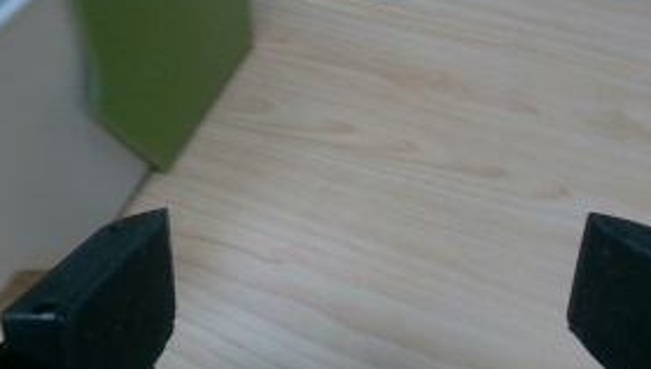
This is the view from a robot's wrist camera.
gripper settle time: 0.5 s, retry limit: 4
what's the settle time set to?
0.5 s
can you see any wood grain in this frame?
Yes, on the surface below.
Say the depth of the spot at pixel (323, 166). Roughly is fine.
0.27 m.
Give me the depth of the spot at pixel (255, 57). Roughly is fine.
0.33 m.
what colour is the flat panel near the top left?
The panel is green.
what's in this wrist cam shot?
Two dark gripper fingers over a pale wood-grain surface, with a green panel and a grey upright surface at the upper left.
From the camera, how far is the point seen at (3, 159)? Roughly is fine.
0.16 m.
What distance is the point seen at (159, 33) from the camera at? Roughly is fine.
0.22 m.
